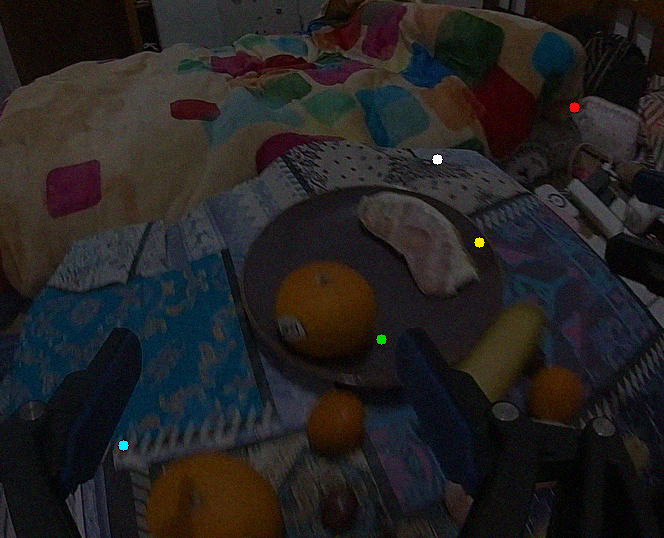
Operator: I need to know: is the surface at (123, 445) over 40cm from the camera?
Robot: No
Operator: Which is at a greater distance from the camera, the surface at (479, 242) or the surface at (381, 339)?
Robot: Farther: the surface at (479, 242)
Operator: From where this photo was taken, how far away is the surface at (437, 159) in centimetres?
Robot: It's 54.8cm away.
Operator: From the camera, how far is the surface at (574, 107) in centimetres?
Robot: The surface at (574, 107) sits about 66.3cm away.
